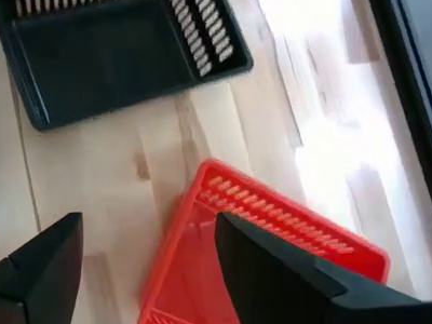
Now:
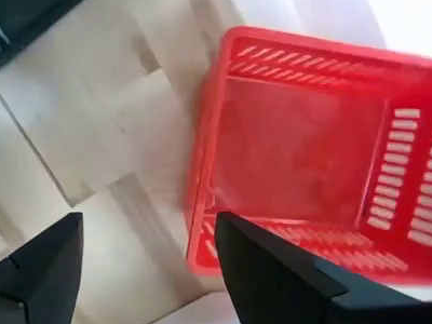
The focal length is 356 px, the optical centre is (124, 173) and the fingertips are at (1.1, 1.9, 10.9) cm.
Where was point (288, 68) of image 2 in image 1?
[241, 205]
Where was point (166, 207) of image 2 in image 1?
[124, 292]
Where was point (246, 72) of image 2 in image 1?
[210, 201]
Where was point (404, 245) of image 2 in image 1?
out of view
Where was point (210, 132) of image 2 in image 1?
[172, 241]
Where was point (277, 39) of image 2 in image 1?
[238, 176]
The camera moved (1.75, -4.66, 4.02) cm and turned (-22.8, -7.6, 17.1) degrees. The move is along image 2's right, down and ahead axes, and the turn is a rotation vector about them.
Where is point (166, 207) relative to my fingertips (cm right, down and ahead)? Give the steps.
Match in image 1: (124, 292)
Lens distortion: small
Without the rotation = (124, 292) rotated by (22.8, 7.6, -17.1) degrees = (183, 136)
Parallax in y = 136 − 207 = -71 px
Pixels from centre = 136 − 173 = -37 px
Depth = (focal length × move down − pixels from centre × move ahead) ÷ parallax = (356 × (-4.66) − (-37) × 4.02) ÷ (-71) = (-1658.96 − (-148.74)) ÷ (-71) = -1510.22 ÷ (-71) = 21.3 cm
Right of the camera = (x − centre x) × depth ÷ focal length = (166 − 124) × 21.3 ÷ 356 = 2.5 cm
Down from the camera = (y − centre y) × depth ÷ focal length = (207 − 173) × 21.3 ÷ 356 = 2.0 cm
Offset = (right, down, depth) − fingertips = (2.5, 2.0, 21.3) − (1.1, 1.9, 10.9) = (1.4, 0.1, 10.4) cm
Would closing now pinch that exact spot? no
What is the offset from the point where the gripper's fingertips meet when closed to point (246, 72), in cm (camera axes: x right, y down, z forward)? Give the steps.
Match in image 1: (210, 201)
Lens distortion: small
Without the rotation = (210, 201) rotated by (22.8, 7.6, -17.1) degrees = (252, 17)
Parallax in y = 17 − 72 = -55 px
Pixels from centre = 17 − 173 = -156 px
Depth = (focal length × move down − pixels from centre × move ahead) ÷ parallax = (356 × (-4.66) − (-156) × 4.02) ÷ (-55) = (-1658.96 − (-627.12)) ÷ (-55) = -1031.84 ÷ (-55) = 18.8 cm
Right of the camera = (x − centre x) × depth ÷ focal length = (246 − 124) × 18.8 ÷ 356 = 6.4 cm
Down from the camera = (y − centre y) × depth ÷ focal length = (72 − 173) × 18.8 ÷ 356 = -5.3 cm
Offset = (right, down, depth) − fingertips = (6.4, -5.3, 18.8) − (1.1, 1.9, 10.9) = (5.3, -7.2, 7.9) cm
Would closing now pinch that exact spot? no
